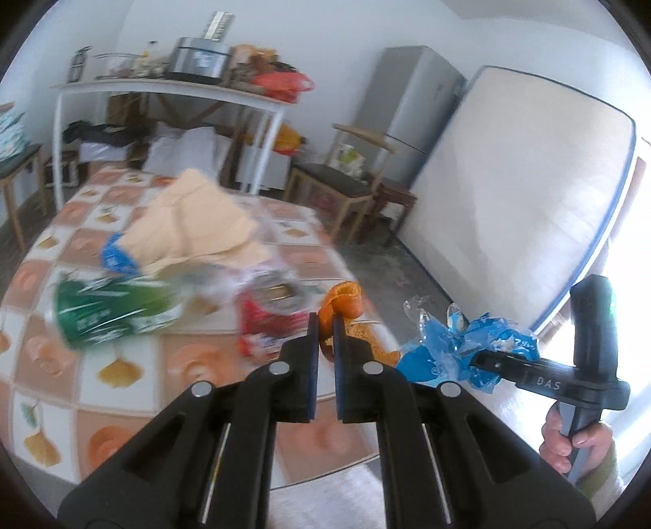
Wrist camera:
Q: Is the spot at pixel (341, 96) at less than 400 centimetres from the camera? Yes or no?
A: yes
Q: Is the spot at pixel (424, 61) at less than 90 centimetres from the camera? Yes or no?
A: no
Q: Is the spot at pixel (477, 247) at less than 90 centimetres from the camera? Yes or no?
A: no
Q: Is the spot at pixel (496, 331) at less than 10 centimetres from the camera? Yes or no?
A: no
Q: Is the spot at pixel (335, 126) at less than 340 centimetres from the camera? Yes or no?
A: yes
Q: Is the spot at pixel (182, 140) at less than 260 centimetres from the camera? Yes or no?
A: yes
